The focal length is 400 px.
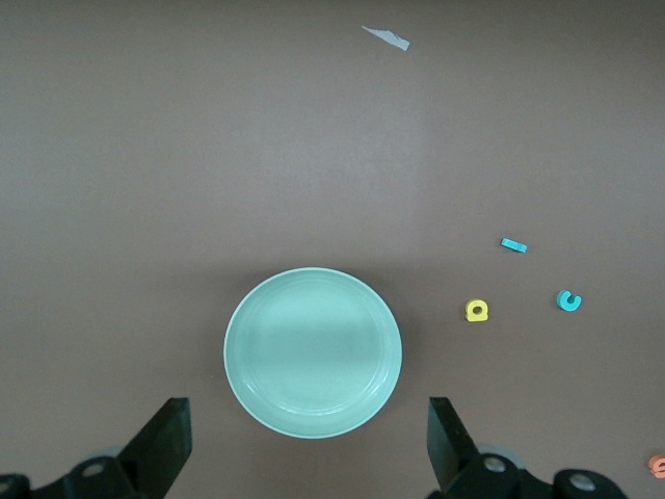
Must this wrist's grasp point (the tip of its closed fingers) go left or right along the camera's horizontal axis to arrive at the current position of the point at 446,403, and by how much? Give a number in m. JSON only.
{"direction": "right", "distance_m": 0.049}

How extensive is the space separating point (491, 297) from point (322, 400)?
0.232 meters

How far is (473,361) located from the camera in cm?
47.9

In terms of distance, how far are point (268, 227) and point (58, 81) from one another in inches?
10.81

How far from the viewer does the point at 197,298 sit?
0.464m

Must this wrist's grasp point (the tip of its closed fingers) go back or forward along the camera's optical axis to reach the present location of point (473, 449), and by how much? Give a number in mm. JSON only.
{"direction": "back", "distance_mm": 49}

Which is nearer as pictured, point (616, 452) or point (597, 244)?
point (597, 244)

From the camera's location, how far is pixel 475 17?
1.424ft

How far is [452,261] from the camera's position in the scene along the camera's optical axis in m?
0.465

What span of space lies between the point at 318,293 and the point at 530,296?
24.9 centimetres

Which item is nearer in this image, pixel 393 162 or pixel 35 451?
pixel 393 162

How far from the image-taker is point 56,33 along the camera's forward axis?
1.400 ft

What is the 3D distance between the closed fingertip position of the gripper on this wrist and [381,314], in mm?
291

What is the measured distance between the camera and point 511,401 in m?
0.486

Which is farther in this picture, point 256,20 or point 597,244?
point 597,244

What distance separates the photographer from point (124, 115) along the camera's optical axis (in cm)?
43.8

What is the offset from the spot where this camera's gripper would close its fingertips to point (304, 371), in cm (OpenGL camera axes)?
(-2.5, -7.5, -30.5)

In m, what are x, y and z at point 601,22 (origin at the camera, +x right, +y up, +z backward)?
(0.290, 0.253, -0.437)

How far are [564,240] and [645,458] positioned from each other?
298mm

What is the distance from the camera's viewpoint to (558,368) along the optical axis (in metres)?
0.482

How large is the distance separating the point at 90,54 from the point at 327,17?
0.258 meters

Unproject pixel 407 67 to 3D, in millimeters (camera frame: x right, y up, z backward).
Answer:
(79, 205, -439)

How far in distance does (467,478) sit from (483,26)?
1.544 ft

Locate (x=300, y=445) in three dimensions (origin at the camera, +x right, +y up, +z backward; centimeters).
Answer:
(-4.2, -23.3, -48.7)

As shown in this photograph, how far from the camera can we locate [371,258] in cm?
46.2
